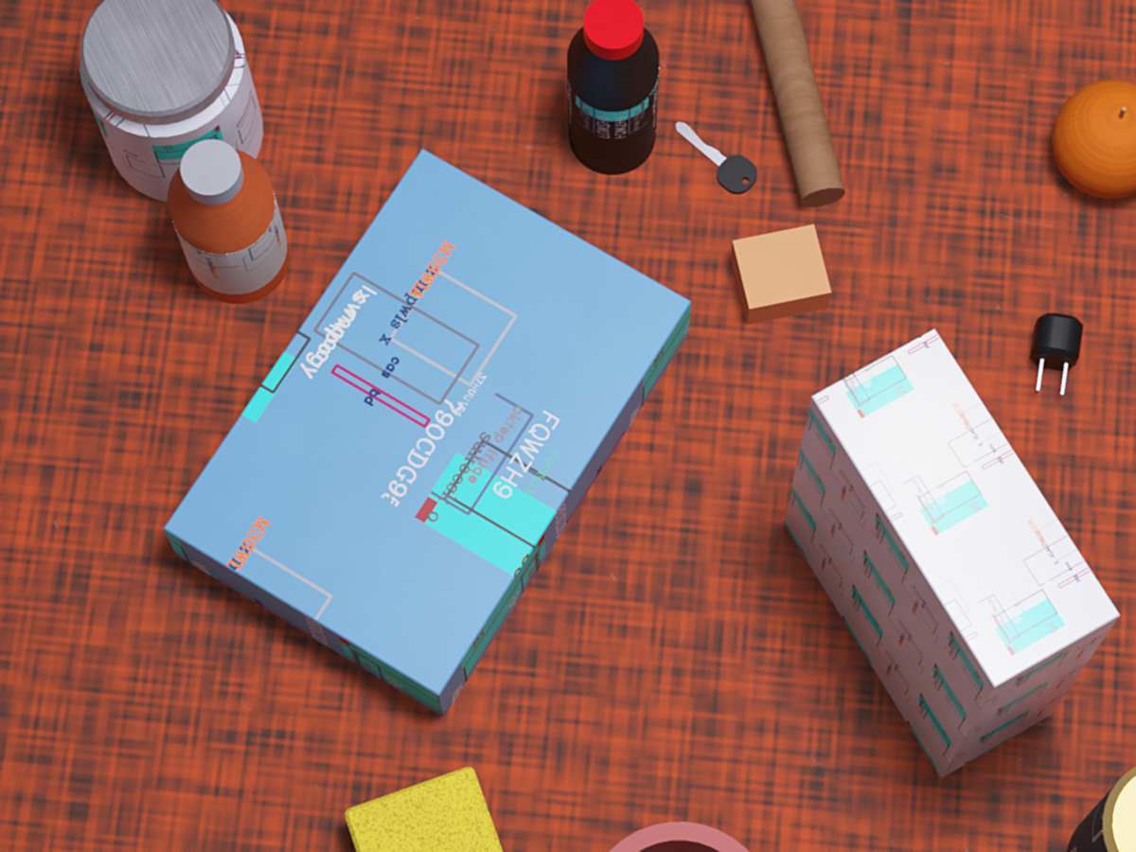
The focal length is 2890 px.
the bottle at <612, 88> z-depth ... 5 feet
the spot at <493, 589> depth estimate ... 5 feet
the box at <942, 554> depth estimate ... 4 feet
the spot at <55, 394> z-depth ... 5 feet
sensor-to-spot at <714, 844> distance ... 5 feet
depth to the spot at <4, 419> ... 5 feet
